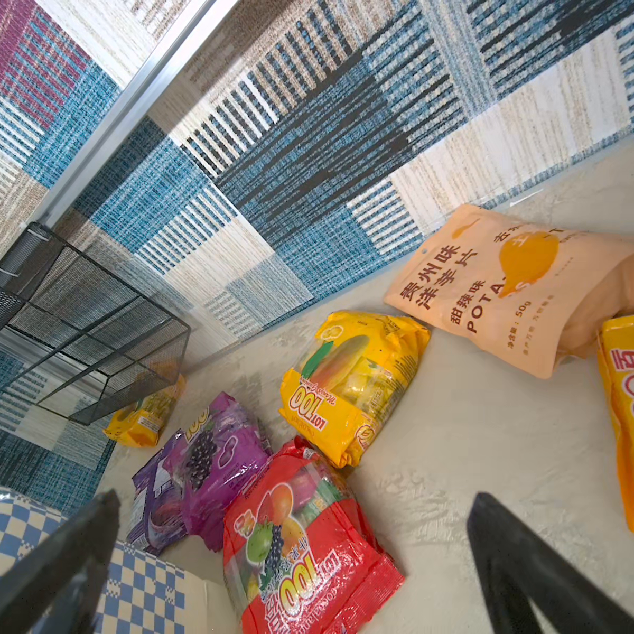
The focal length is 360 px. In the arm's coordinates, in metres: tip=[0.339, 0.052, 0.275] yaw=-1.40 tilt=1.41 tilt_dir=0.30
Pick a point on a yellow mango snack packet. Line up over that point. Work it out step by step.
Yellow mango snack packet: at (346, 384)
Where the gripper would land: below the image
Error right in the image ≈ -0.080 m
Error up in the image ≈ 0.220 m
Image right, in the arm's axes = (cos(yaw), sin(yaw)) = (cos(-1.40), sin(-1.40)) = (0.170, -0.985)
Image up, in the arm's axes = (-sin(yaw), cos(yaw)) = (0.985, 0.170)
Move = error right × image right + error up × image up = -0.080 × (0.170, -0.985) + 0.220 × (0.985, 0.170) = (0.203, 0.116) m
Target = tip + move = (0.339, 0.052) + (0.203, 0.116) = (0.542, 0.168) m
Length of the move = √(0.203² + 0.116²) = 0.234 m
Lined up to begin with (within 0.02 m)? 0.234 ≥ 0.02, so no
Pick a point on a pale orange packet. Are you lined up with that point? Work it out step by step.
Pale orange packet: at (515, 285)
Where the gripper would land: below the image
Error right in the image ≈ 0.109 m
Error up in the image ≈ 0.233 m
Image right, in the arm's axes = (cos(yaw), sin(yaw)) = (cos(-1.40), sin(-1.40)) = (0.170, -0.985)
Image up, in the arm's axes = (-sin(yaw), cos(yaw)) = (0.985, 0.170)
Move = error right × image right + error up × image up = 0.109 × (0.170, -0.985) + 0.233 × (0.985, 0.170) = (0.248, -0.068) m
Target = tip + move = (0.339, 0.052) + (0.248, -0.068) = (0.587, -0.016) m
Length of the move = √(0.248² + (-0.068)²) = 0.257 m
Lined up (within 0.02 m)? 0.257 ≥ 0.02, so no
